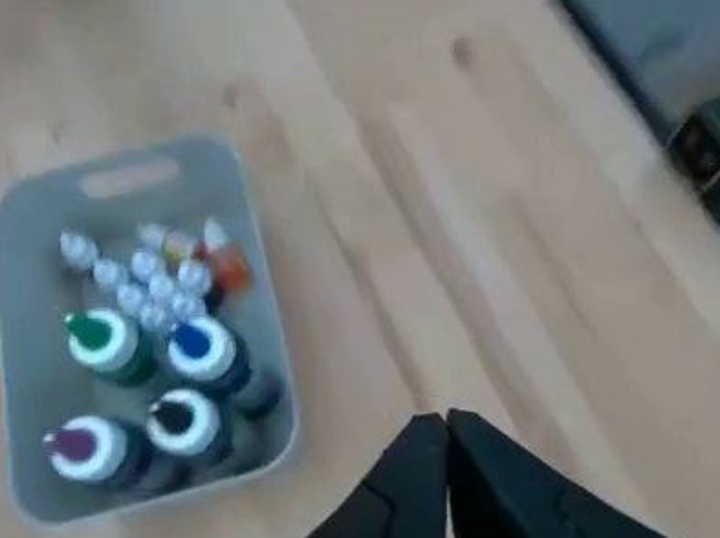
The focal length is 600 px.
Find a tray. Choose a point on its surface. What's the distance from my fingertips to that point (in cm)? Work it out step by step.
Where the fingertips would meet: at (441, 426), depth ~ 11.0 cm
Tray: at (35, 491), depth ~ 28.0 cm
Ahead = object depth - fingertip depth = 28.0 - 11.0 = 17.0 cm
Right of the fingertips ~ -17.7 cm
Down from the fingertips ~ 6.1 cm
Total distance = sqrt(ahead**2 + right**2 + down**2) = sqrt(17.0**2 + (-17.7)**2 + 6.1**2) = 25.3 cm
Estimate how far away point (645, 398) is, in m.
0.349
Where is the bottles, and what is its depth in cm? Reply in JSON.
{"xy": [143, 344], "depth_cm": 29.9}
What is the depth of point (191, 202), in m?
0.356
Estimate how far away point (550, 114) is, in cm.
41.9
